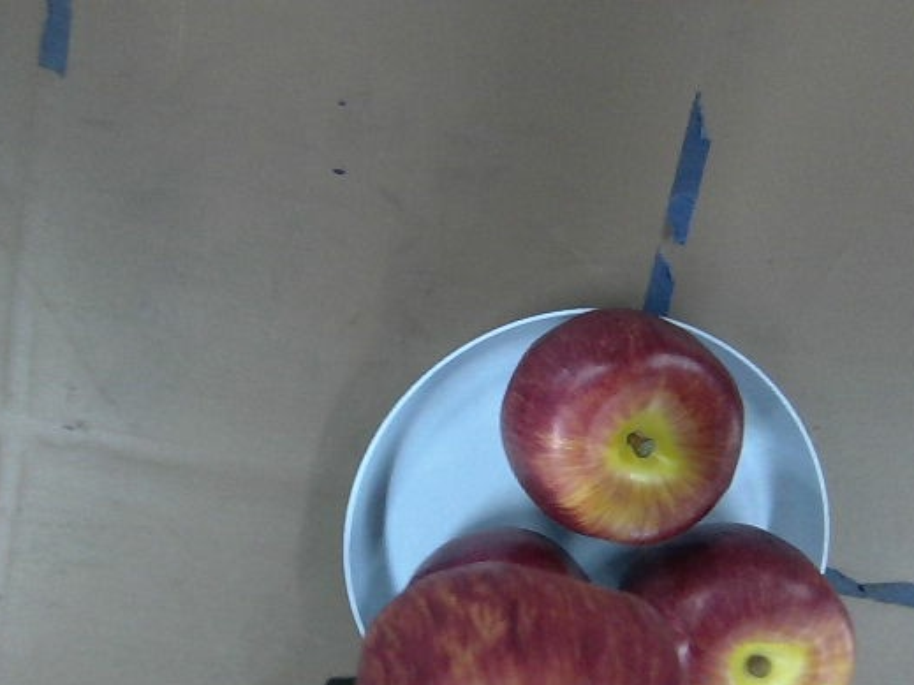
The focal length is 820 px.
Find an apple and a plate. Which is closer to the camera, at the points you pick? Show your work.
Apple: at (622, 409), depth ≈ 24.6 cm
Plate: at (435, 479), depth ≈ 31.6 cm
Compare the depths: 24.6 < 31.6
Closer: apple
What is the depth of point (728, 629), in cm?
25.8
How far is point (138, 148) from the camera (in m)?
0.298
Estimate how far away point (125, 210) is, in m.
0.302
